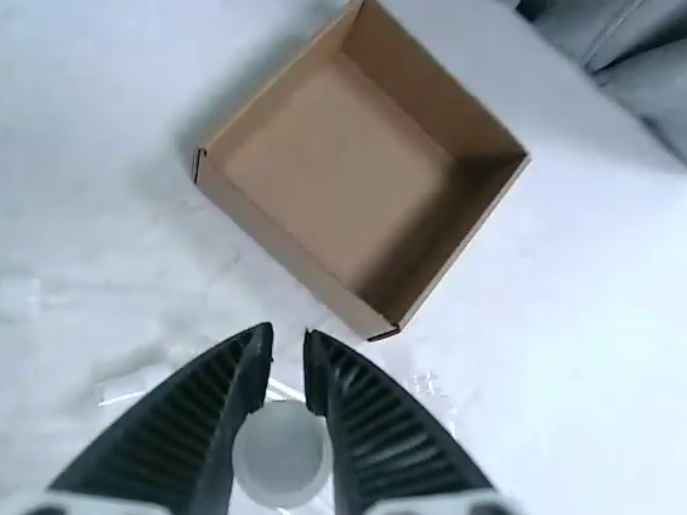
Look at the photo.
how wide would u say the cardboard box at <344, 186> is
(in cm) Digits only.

15.1

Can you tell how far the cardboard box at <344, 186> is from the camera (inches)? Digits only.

14.7

